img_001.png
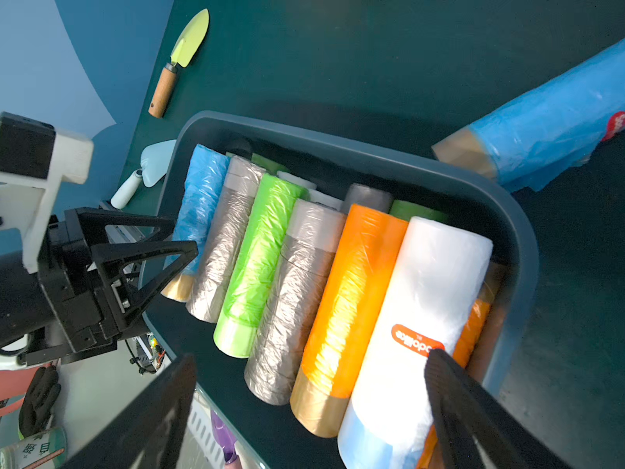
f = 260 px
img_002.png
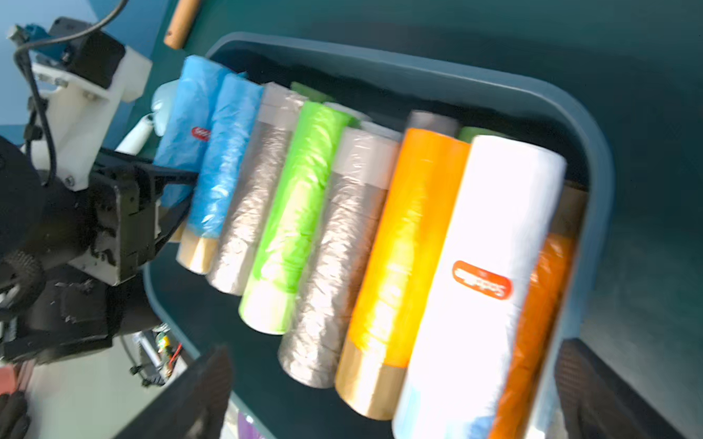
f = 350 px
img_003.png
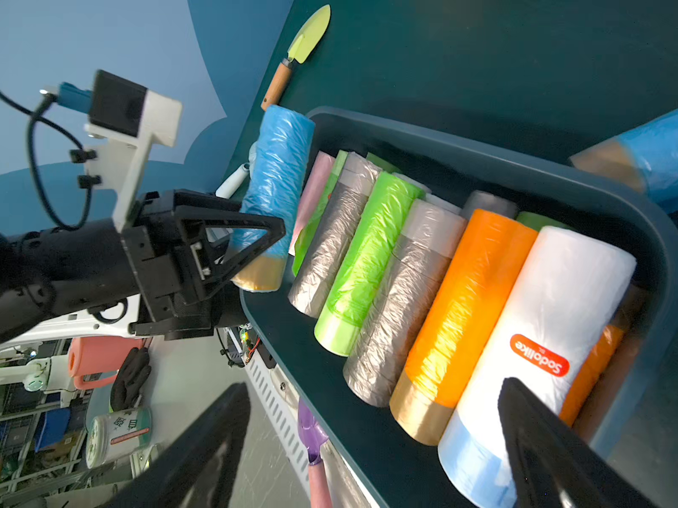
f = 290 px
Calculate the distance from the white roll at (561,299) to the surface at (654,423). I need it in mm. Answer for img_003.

I'd say 119mm.

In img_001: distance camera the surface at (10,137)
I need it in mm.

It's roughly 139mm from the lens.

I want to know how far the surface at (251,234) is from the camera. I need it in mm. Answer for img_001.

222mm or so.

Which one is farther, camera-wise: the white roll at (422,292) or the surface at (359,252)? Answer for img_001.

The surface at (359,252), it's more distant.

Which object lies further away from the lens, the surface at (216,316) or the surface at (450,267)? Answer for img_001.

The surface at (216,316) is further.

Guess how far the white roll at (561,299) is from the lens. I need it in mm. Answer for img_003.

140mm.

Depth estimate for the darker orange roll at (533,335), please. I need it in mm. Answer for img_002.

The camera is 182mm from the darker orange roll at (533,335).

